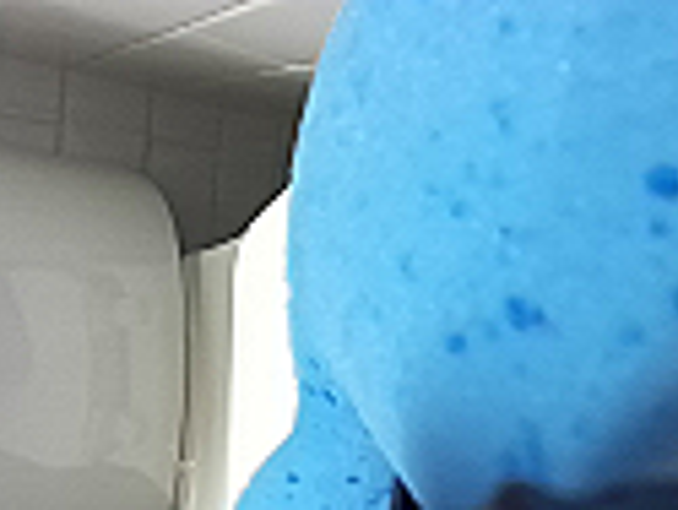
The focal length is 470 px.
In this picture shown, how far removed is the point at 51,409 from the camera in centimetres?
32.6

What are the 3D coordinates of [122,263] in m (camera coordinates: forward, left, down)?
(0.348, 0.155, 0.006)

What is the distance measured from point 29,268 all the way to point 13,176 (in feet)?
0.213

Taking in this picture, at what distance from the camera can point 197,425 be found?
37.7 centimetres

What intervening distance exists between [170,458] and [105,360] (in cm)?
9.7

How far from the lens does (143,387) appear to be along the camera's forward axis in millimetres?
357

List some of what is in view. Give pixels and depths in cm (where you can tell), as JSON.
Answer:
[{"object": "sponge", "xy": [561, 246]}, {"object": "white tank", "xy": [46, 339], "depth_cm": 32.1}]

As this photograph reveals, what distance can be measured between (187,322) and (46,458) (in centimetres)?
12.6

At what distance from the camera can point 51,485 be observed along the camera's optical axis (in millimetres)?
332

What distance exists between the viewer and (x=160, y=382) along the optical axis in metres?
0.364

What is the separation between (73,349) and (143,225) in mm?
99

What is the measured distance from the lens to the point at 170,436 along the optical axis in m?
0.375

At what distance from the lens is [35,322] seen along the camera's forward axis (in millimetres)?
317

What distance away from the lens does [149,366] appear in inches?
14.12

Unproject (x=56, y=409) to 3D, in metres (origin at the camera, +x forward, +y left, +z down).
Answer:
(0.328, 0.189, 0.104)
